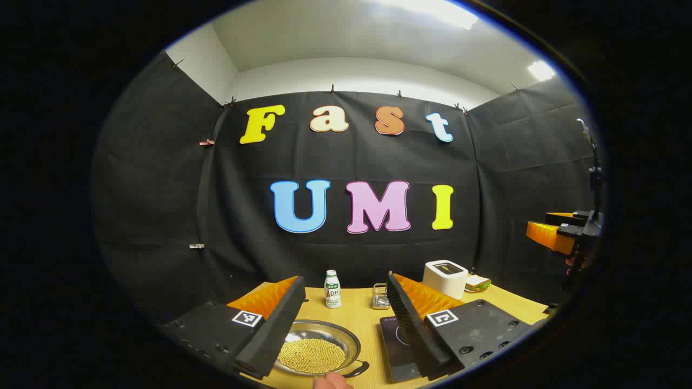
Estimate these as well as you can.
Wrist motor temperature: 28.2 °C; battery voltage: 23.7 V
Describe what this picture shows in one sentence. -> A fisheye view shows gripper jaws over a wooden table with a pan of small yellowish pieces, a white bottle and a black hot plate, in front of a black curtain with colourful letters.
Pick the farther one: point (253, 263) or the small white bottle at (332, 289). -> Point (253, 263)
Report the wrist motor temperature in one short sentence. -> The wrist motor temperature is 28.2 °C.
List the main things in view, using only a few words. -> Gripper jaws, pan, bottle, hot plate, white appliance, table, curtain, colourful letters
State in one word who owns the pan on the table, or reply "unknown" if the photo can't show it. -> Unknown
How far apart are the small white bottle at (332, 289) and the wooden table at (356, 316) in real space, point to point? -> Approximately 15.6 cm
